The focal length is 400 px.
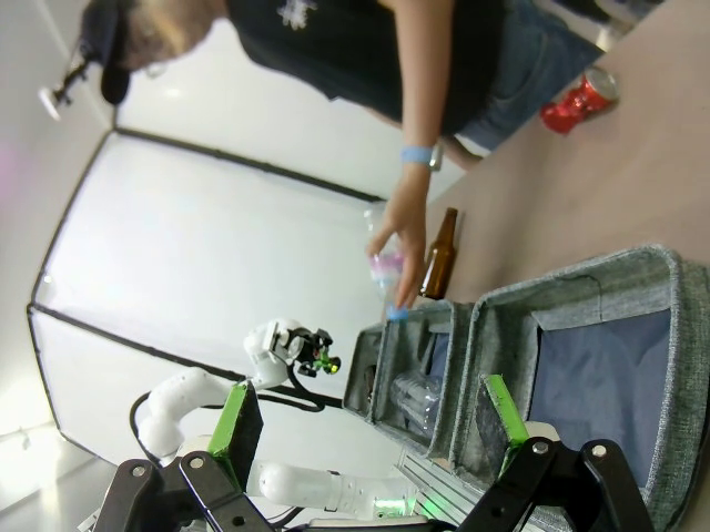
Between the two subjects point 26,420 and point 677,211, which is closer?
point 677,211

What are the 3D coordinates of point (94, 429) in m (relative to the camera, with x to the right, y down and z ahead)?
(-1.203, 0.715, 1.497)

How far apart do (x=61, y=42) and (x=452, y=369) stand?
91.59 inches

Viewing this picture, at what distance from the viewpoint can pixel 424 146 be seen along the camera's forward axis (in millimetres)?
546

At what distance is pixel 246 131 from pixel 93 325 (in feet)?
3.471

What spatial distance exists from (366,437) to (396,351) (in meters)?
0.890

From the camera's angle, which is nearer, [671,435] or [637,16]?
[671,435]

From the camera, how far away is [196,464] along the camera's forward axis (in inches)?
3.64

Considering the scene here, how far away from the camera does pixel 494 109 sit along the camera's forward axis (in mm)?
731

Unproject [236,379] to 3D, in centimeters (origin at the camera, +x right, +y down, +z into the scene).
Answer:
(-45.0, 39.7, 145.1)

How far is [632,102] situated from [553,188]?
17.7 cm

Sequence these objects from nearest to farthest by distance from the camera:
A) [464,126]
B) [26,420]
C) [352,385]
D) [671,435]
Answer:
[671,435], [464,126], [352,385], [26,420]

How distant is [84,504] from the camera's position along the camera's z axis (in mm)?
2054

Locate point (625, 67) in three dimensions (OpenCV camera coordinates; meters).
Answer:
(0.339, -0.262, 0.381)

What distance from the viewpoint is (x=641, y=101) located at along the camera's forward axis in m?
0.349

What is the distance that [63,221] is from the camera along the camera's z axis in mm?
1488

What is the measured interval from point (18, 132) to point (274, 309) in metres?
1.533

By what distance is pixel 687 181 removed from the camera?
278 mm

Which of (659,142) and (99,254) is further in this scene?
(99,254)

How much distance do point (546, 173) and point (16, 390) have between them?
8.163 ft

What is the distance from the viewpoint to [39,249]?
1.656m

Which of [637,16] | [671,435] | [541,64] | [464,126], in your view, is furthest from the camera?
[637,16]

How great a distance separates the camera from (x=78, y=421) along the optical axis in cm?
148.6
